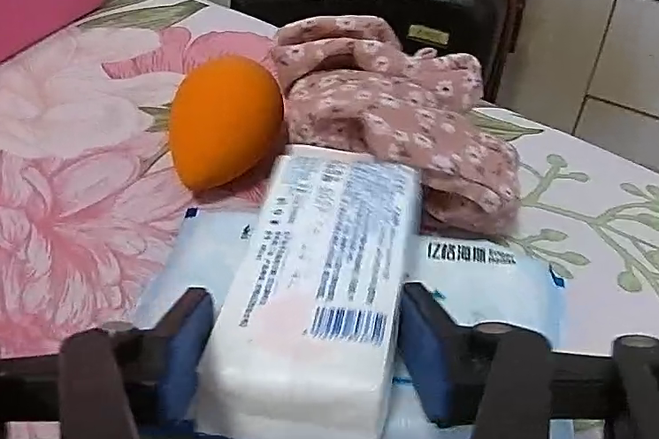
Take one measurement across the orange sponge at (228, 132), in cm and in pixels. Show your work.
Real span ≈ 4.5 cm
Endpoints: (204, 60), (244, 179)
Apparent span = √((244 - 204)² + (179 - 60)²) = 126 px
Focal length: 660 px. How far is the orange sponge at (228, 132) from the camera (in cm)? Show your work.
Distance = focal length · real span / apparent span = 660 · 4.5 / 126 = 23.6 cm
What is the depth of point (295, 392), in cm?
12.4
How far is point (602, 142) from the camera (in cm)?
99.5
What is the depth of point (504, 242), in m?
0.224
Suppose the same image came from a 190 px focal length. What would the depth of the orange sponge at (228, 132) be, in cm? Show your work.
Distance = focal length · real span / apparent span = 190 · 4.5 / 126 = 6.8 cm
